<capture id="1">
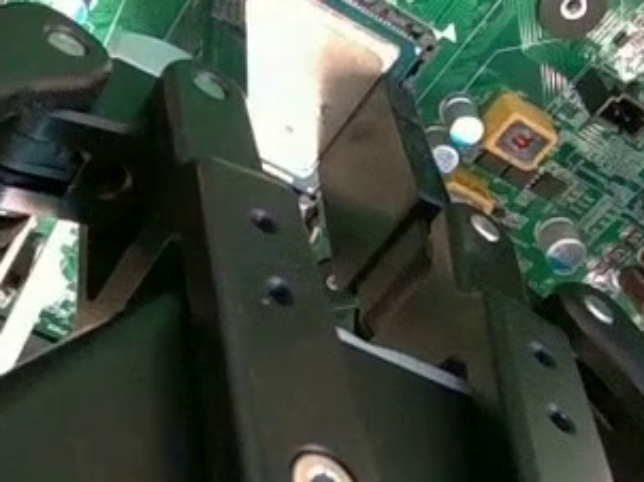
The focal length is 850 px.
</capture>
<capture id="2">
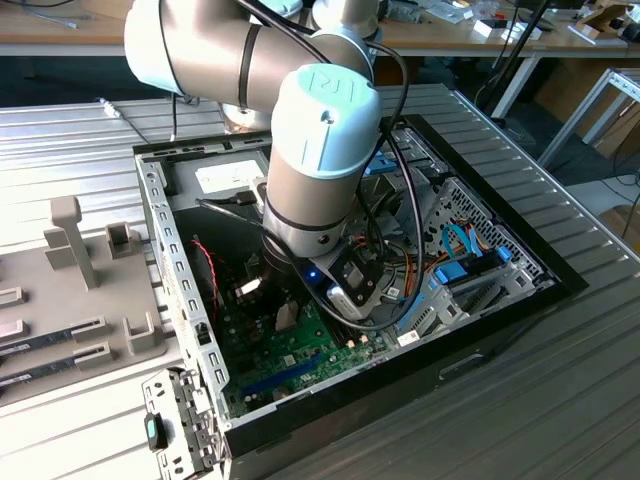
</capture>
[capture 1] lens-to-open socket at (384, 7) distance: 0.15m.
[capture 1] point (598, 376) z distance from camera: 0.12m.
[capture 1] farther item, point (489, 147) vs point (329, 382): Point (489, 147).
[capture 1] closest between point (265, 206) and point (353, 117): Point (265, 206).
